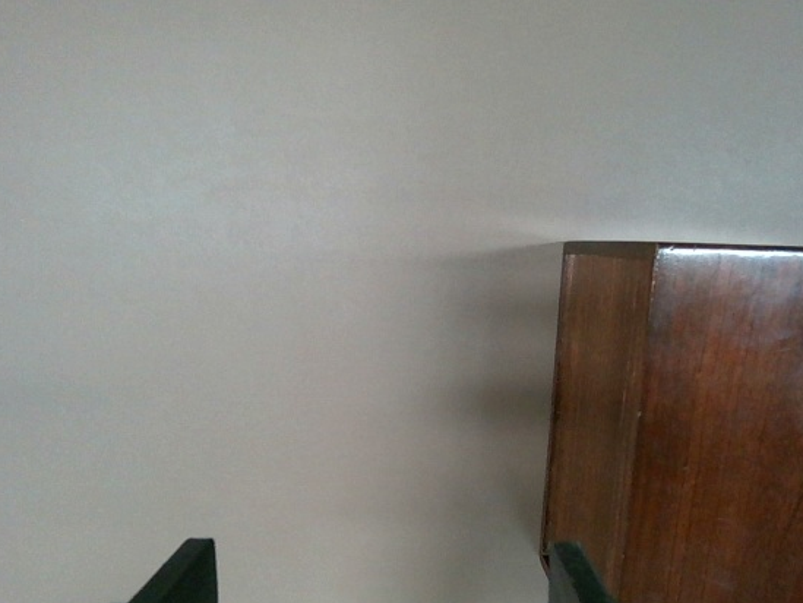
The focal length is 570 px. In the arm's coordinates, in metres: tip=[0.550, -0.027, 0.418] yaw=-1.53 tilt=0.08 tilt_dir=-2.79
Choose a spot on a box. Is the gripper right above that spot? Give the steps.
Box: pixel (734, 439)
Where the gripper would land: (398, 349)
Gap right in the image ~ 0.232 m
Gap up in the image ~ -0.036 m
Image right, in the arm's axes = (cos(yaw), sin(yaw)) = (cos(-1.53), sin(-1.53)) = (0.041, -0.999)
Image up, in the arm's axes = (-sin(yaw), cos(yaw)) = (0.999, 0.041)
Move = gap right * image right + gap up * image up = 0.232 * (0.041, -0.999) + (-0.036) * (0.999, 0.041) = (-0.026, -0.233) m
New position = tip + move = (0.550, -0.027) + (-0.026, -0.233) = (0.524, -0.260) m
Length of the move = sqrt((-0.026)**2 + (-0.233)**2) = 0.234 m
Lined up (within 0.02 m)? 0.234 >= 0.02, so no
